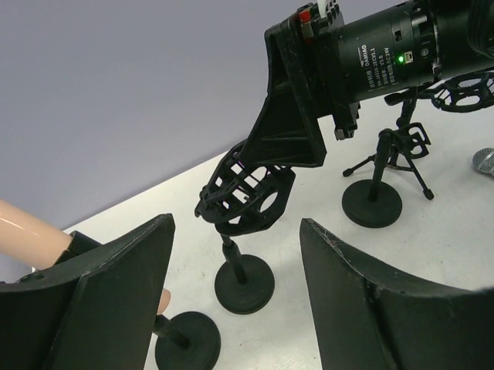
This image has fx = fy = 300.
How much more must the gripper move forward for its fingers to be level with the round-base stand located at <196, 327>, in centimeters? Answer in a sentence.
Looking down the gripper's axis, the fingertips are behind the round-base stand located at <196, 327> by 5.8cm.

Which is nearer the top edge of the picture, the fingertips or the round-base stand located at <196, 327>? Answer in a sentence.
The fingertips are nearer the top of the picture than the round-base stand located at <196, 327>.

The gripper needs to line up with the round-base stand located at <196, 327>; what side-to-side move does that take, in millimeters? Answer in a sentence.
For the fingers to line up with the round-base stand located at <196, 327>, the hand should shift 78mm left.

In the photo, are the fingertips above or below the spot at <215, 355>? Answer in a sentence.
In the photo, the fingertips are above the spot at <215, 355>.

